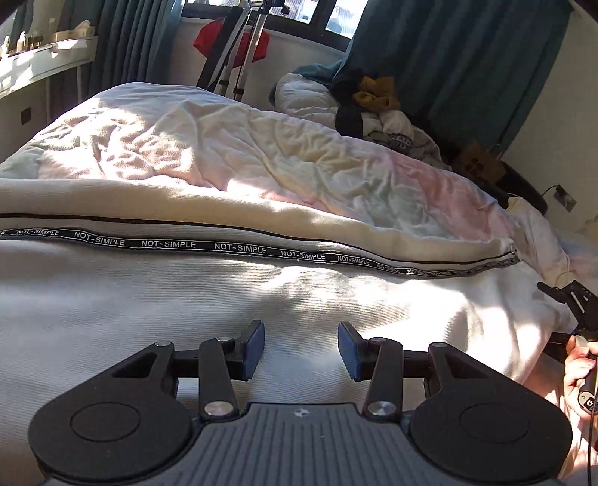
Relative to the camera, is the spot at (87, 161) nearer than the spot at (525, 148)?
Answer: yep
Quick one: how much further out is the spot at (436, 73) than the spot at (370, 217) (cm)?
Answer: 83.3 cm
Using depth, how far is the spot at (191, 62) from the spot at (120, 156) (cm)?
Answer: 138.2 cm
